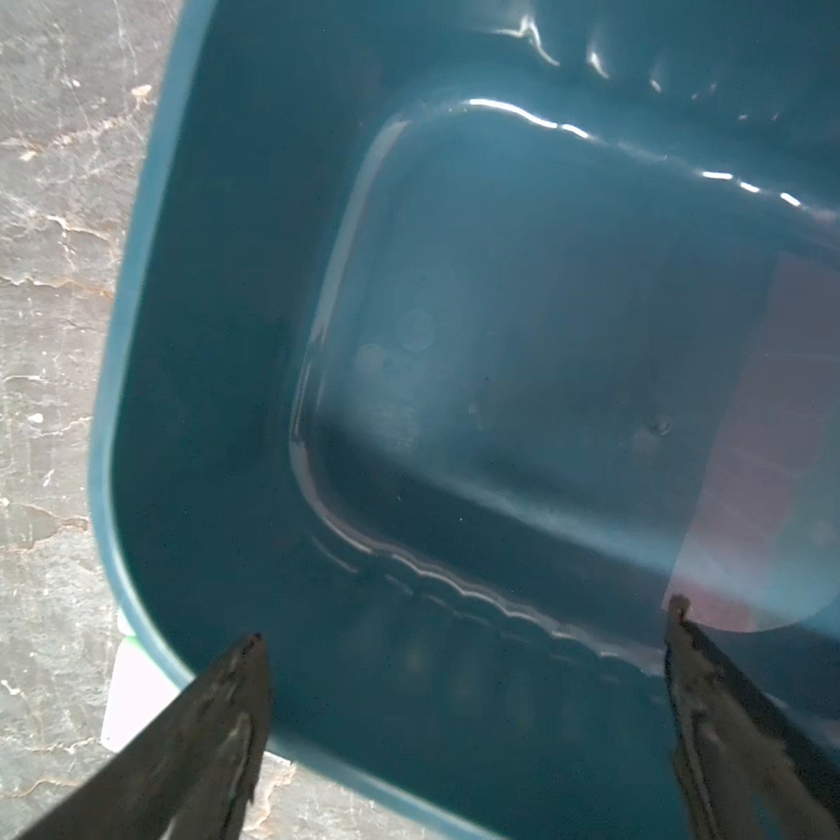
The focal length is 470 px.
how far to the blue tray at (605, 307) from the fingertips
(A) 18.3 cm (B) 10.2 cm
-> B
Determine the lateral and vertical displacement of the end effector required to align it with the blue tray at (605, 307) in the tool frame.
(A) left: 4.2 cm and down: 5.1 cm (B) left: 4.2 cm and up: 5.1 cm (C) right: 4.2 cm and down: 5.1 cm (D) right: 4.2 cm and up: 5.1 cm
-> D
